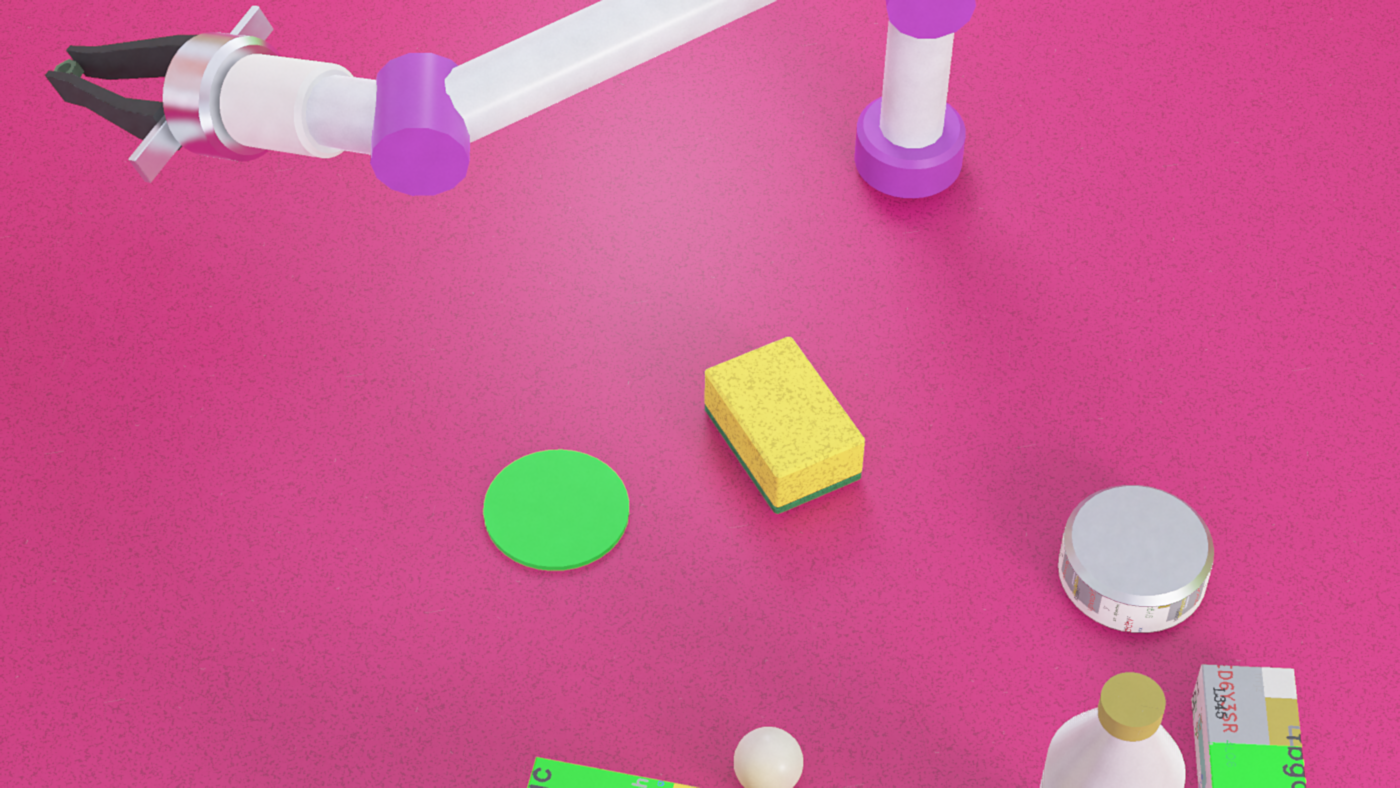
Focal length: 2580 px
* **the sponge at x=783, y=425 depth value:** 1.5 m
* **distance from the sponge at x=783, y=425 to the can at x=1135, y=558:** 0.2 m
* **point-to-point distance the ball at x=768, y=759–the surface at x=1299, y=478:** 0.4 m
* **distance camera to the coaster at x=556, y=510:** 1.5 m
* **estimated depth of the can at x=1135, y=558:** 1.5 m
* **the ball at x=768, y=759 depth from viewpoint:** 1.4 m
